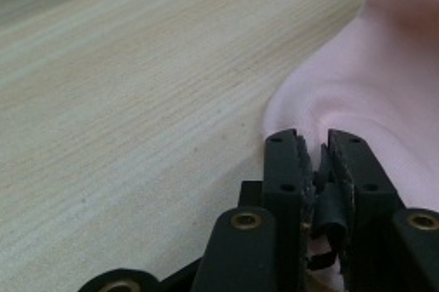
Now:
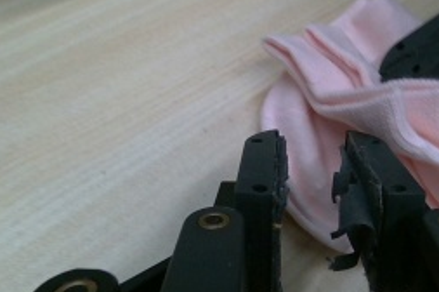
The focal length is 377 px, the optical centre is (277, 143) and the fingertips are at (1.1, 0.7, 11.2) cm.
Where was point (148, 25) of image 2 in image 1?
[136, 33]
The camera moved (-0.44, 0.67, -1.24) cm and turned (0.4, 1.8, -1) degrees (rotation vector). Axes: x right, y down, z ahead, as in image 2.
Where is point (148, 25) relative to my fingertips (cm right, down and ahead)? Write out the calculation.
Same point in image 1: (136, 33)
Lens distortion: small
Corrected for the turn = (136, 33) rotated by (-0.4, -1.8, 1) degrees = (125, 32)
Shift in x = 125 - 148 = -23 px
Pixels from centre = 125 - 277 = -152 px
Depth = (focal length * move right - pixels from centre * move ahead) / shift = (377 * (-0.44) - (-152) * (-1.24)) / (-23) = (-165.88 - 188.48) / (-23) = -354.36 / (-23) = 15.4 cm
Right of the camera = (x - centre x) * depth / focal length = (148 - 277) * 15.4 / 377 = -5.3 cm
Down from the camera = (y - centre y) * depth / focal length = (25 - 143) * 15.4 / 377 = -4.8 cm
Offset = (right, down, depth) - fingertips = (-5.3, -4.8, 15.4) - (1.1, 0.7, 11.2) = (-6.4, -5.5, 4.2) cm
If I closed now, would that point be between the fingertips? no
